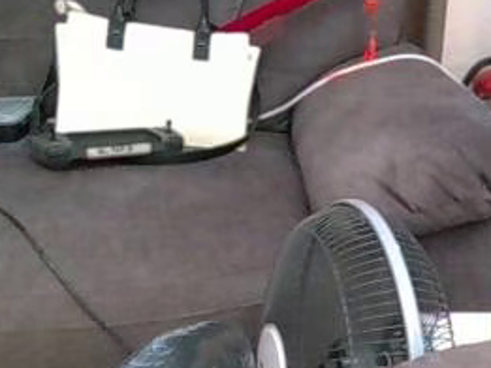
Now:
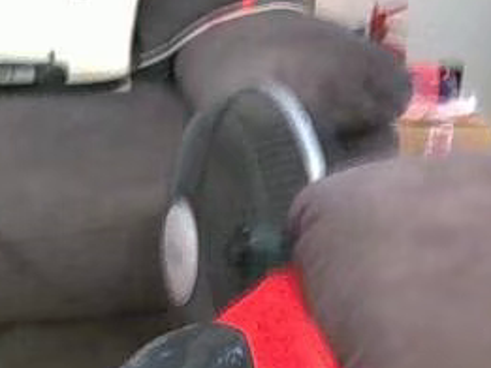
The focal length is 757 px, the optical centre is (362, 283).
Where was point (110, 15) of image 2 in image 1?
[228, 81]
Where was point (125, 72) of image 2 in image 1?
[241, 136]
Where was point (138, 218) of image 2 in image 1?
[241, 306]
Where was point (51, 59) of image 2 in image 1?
[168, 128]
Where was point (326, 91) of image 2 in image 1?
[439, 183]
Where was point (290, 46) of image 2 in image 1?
[405, 129]
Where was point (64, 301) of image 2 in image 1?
out of view
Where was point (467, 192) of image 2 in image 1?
out of view
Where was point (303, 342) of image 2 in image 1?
out of view
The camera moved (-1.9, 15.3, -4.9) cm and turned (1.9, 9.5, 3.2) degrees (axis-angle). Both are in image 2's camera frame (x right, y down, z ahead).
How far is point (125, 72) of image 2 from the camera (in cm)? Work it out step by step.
Match in image 1: (241, 136)
Lens distortion: small
Without the rotation = (241, 136) rotated by (-1.9, -9.5, -3.2) degrees = (101, 167)
Parallax in y = 167 − 72 = 95 px
Pixels from centre = 167 − 283 = -116 px
Depth = (focal length × move down − pixels from centre × move ahead) ÷ parallax = (757 × 15.3 − (-116) × (-4.9)) ÷ 95 = (11582.1 − 568.4) ÷ 95 = 11013.7 ÷ 95 = 115.9 cm
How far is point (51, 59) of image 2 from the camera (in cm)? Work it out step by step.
Match in image 1: (168, 128)
Lens distortion: small
Without the rotation = (168, 128) rotated by (-1.9, -9.5, -3.2) degrees = (20, 161)
Parallax in y = 161 − 59 = 102 px
Pixels from centre = 161 − 283 = -122 px
Depth = (focal length × move down − pixels from centre × move ahead) ÷ parallax = (757 × 15.3 − (-122) × (-4.9)) ÷ 102 = (11582.1 − 597.8) ÷ 102 = 10984.3 ÷ 102 = 107.7 cm
